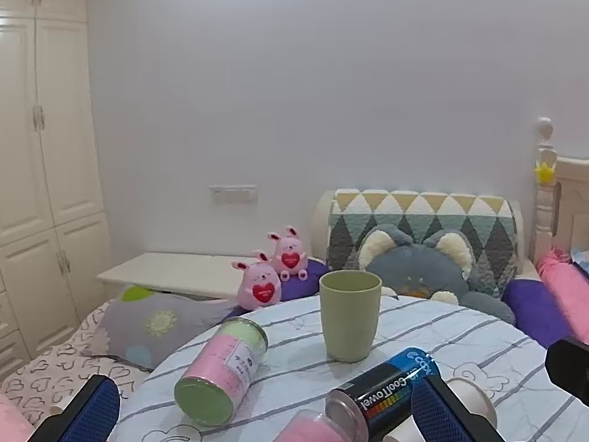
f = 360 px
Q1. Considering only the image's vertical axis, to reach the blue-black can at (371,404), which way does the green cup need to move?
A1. Down.

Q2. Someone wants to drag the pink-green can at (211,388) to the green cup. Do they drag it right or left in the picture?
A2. Right.

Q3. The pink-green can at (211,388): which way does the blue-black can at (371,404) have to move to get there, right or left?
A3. Left.

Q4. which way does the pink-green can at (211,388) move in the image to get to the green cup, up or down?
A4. Up.

